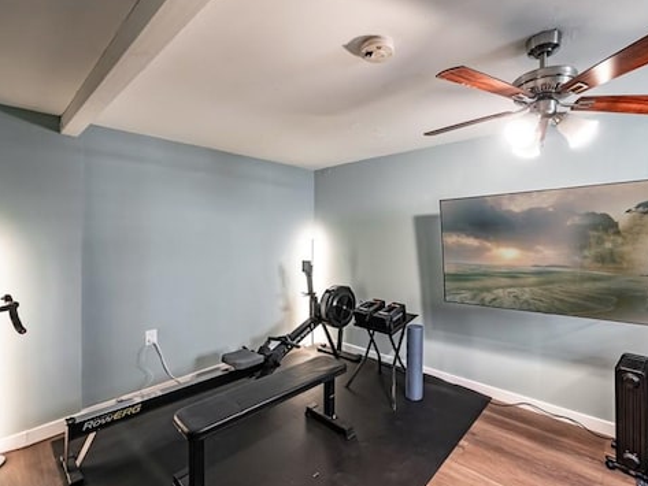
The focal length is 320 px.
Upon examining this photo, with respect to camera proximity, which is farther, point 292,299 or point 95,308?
point 292,299

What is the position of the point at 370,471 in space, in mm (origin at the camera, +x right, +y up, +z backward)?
(320, -1480, -2083)

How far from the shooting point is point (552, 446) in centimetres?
212

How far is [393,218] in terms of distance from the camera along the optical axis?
364cm

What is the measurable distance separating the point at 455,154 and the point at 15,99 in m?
3.40

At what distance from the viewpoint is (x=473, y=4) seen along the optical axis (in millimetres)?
1207

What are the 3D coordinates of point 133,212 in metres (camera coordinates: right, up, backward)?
(-1.66, 0.27, -3.19)

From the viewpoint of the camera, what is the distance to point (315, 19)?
4.56ft

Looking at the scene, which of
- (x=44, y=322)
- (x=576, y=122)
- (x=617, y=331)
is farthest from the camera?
(x=44, y=322)

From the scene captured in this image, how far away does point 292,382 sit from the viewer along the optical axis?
2.33m

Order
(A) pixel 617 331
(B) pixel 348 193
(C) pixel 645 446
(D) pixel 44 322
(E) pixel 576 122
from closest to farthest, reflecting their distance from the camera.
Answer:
1. (E) pixel 576 122
2. (C) pixel 645 446
3. (A) pixel 617 331
4. (D) pixel 44 322
5. (B) pixel 348 193

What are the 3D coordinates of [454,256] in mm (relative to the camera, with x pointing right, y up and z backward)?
(1206, -124, -2809)

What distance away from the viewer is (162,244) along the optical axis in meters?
3.34

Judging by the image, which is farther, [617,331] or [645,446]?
[617,331]

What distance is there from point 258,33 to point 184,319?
2.80 meters

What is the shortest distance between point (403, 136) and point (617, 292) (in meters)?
2.07

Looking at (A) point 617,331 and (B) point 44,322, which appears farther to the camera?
(B) point 44,322

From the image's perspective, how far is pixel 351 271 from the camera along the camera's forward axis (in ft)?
13.6

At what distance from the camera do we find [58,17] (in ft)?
5.01

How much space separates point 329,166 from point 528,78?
3.11 metres

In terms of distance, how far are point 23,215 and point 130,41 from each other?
6.22 feet

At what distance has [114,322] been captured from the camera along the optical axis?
3.08 m

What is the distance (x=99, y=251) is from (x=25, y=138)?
0.93 metres
